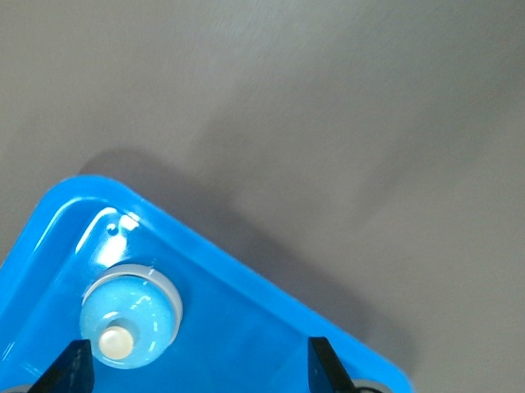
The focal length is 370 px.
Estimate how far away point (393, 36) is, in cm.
20.5
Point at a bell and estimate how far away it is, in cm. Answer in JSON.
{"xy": [129, 318], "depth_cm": 21.1}
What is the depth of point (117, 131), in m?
0.22
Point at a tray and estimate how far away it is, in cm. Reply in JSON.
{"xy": [231, 268], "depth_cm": 20.6}
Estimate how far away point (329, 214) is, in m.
0.23
